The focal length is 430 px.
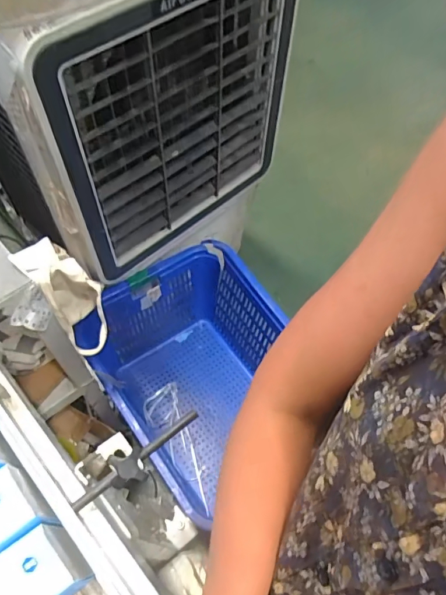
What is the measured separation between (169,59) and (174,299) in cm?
68.6

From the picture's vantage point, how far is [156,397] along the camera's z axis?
1437 millimetres

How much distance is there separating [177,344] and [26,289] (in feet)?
3.189

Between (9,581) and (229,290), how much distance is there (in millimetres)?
1097

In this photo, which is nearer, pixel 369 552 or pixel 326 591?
pixel 369 552

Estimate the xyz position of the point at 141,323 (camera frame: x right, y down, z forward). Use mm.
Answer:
(-263, 115, 1412)

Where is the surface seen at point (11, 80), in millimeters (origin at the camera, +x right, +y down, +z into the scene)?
(-327, -316, 750)

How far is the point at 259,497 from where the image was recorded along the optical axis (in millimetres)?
312

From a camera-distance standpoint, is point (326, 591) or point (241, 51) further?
point (241, 51)

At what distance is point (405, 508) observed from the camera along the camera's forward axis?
0.687 ft

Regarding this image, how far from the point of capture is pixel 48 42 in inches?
28.53

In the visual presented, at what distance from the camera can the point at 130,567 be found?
1.430 ft

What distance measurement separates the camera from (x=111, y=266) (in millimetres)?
1161

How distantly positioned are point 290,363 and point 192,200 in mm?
1004

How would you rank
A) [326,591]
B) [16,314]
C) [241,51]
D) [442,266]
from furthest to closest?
[241,51], [16,314], [326,591], [442,266]

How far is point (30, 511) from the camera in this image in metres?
0.390

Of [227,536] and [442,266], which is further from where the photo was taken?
[227,536]

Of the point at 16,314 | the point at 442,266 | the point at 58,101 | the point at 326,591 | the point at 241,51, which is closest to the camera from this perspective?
the point at 442,266

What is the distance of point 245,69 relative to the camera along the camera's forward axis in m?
1.142

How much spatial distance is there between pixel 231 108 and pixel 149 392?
2.891 ft

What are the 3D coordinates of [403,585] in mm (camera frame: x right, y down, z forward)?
(100, 163, 213)

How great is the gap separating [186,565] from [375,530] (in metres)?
0.947

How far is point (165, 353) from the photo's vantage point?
1546mm
